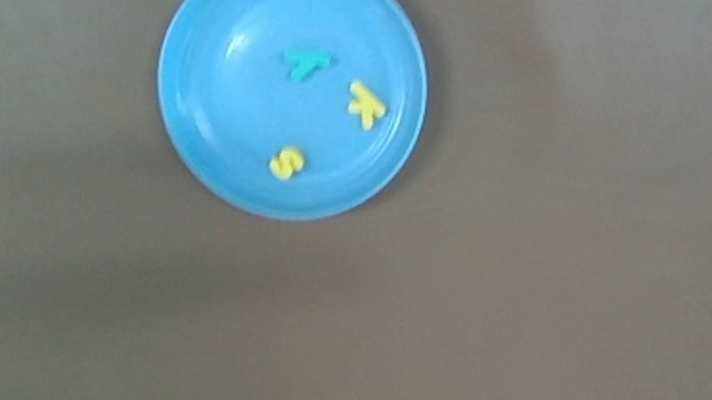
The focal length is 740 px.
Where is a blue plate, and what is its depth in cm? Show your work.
Location: (291, 67)
Endpoints: (159, 85), (425, 85)
Size in the image = 425 − 159 = 266 px
Actual size ≈ 19.7 cm
Distance = focal length × actual size ÷ size in the image = 740 × 19.7 ÷ 266 = 54.8 cm
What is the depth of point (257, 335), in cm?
61.5
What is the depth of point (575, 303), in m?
0.620
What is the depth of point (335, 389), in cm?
62.7
